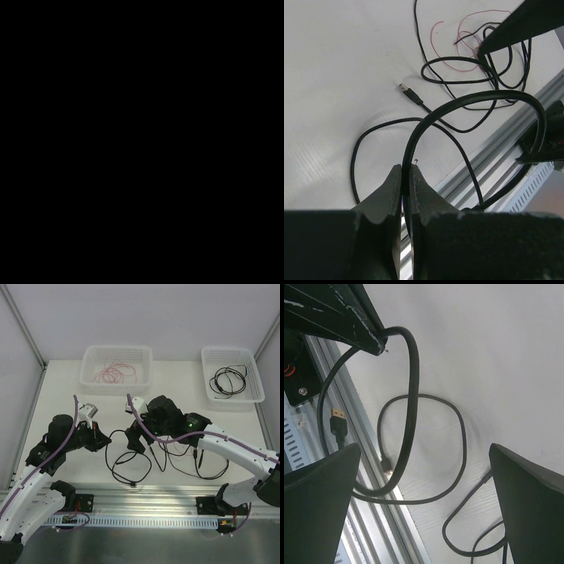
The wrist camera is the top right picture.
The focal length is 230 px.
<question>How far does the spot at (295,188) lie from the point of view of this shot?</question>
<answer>10.9 inches</answer>
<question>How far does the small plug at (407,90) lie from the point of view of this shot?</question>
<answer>14.5 inches</answer>
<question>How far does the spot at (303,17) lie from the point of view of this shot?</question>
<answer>12.3 inches</answer>
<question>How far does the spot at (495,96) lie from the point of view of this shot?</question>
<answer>5.2 inches</answer>
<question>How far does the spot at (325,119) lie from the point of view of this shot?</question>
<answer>12.1 inches</answer>
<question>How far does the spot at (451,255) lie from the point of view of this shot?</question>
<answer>1.2 inches</answer>
